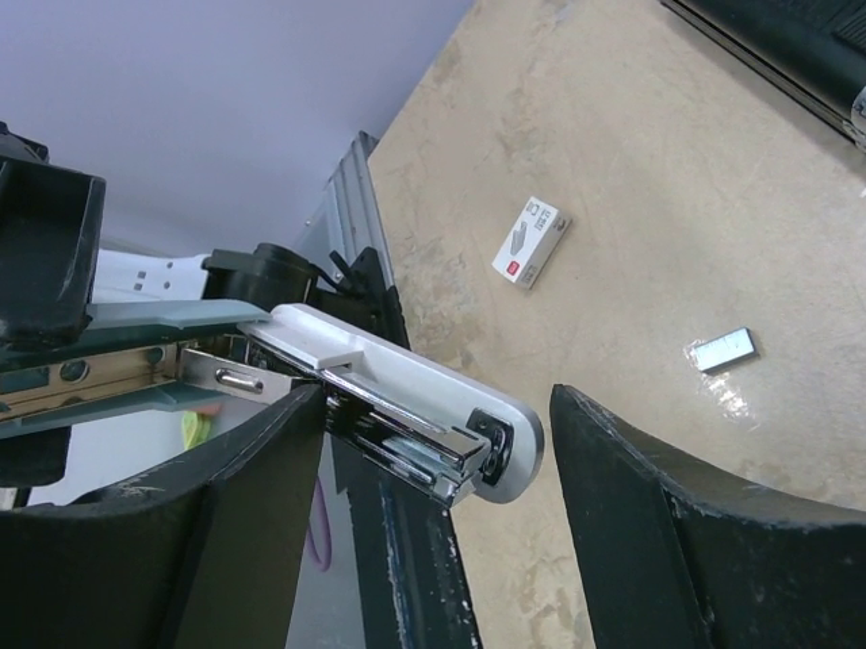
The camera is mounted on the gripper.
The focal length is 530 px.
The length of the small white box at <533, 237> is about 5.3 cm.
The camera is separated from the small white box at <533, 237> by 34.0 cm.
